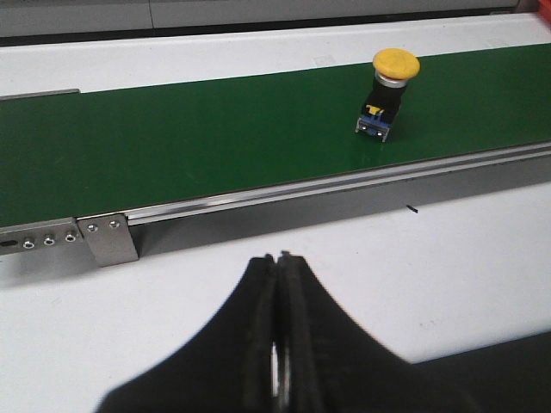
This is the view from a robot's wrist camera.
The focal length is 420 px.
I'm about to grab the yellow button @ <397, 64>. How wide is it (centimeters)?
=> 3.7 cm.
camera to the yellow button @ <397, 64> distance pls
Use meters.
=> 0.344 m.
